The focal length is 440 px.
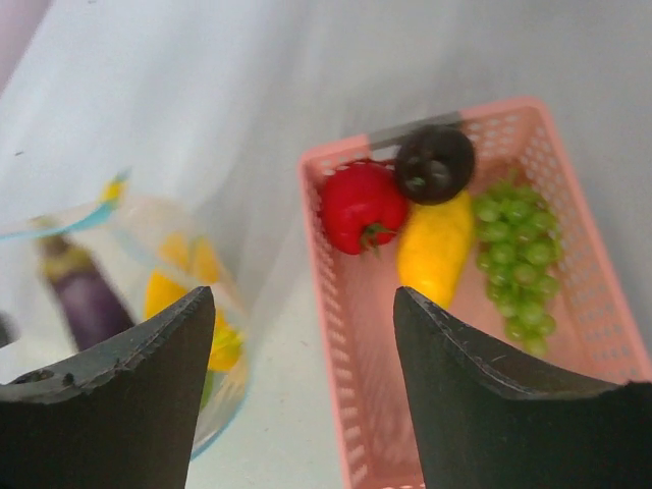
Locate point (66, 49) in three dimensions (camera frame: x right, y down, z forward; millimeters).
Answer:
(-381, -287, 621)

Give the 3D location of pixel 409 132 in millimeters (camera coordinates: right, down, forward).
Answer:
(70, -94, 375)

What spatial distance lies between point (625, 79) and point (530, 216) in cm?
20.2

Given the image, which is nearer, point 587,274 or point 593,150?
point 587,274

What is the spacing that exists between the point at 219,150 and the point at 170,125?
0.082 meters

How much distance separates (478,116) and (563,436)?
35.3cm

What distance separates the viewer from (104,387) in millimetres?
68

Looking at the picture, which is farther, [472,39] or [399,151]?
[472,39]

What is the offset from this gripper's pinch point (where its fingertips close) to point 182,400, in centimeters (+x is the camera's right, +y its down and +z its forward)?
(-2.9, 2.2, -4.0)

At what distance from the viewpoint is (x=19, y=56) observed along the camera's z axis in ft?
2.178

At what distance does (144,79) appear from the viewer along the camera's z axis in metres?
0.570

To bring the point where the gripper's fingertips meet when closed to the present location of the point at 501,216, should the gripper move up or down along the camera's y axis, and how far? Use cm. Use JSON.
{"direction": "up", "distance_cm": 4.1}

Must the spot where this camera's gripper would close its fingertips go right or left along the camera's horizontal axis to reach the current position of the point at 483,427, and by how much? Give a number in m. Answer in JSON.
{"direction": "right", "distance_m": 0.035}

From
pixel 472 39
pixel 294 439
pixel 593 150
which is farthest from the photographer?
pixel 472 39

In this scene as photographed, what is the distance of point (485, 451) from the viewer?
3.04 inches

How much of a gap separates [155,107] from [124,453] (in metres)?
0.552

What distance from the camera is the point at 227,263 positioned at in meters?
0.459

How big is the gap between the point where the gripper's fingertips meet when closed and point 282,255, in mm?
304

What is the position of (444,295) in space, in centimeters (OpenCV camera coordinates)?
(9.7, 4.2, 36.4)

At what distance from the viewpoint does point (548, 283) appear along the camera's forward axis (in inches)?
14.03

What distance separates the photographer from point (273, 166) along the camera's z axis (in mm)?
487

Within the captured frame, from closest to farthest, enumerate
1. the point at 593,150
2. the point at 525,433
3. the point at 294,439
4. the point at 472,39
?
the point at 525,433 < the point at 294,439 < the point at 593,150 < the point at 472,39

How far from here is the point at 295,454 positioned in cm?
38.6

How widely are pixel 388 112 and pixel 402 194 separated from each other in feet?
0.493

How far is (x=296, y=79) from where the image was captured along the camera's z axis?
1.710 feet

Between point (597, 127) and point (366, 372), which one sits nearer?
point (366, 372)

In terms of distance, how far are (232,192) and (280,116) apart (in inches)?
4.16
